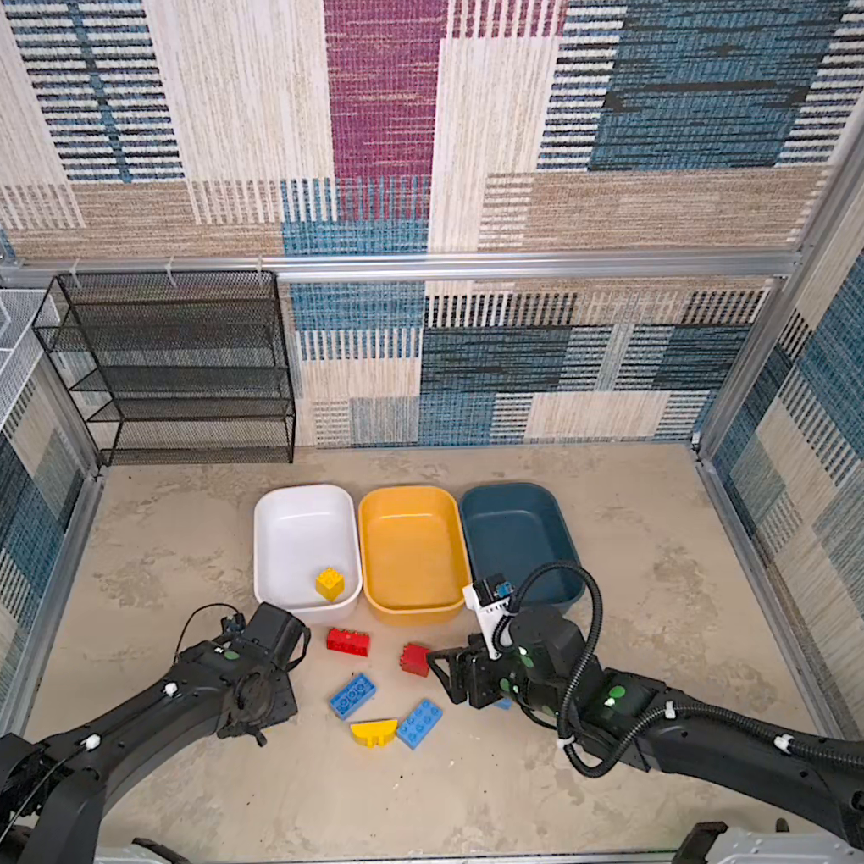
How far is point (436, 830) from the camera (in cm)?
81.2
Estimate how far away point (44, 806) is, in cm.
42.7
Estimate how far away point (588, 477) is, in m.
1.20
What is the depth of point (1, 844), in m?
0.42
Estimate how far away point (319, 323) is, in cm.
106.2
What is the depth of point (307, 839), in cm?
80.8
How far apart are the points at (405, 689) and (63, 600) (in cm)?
57.5
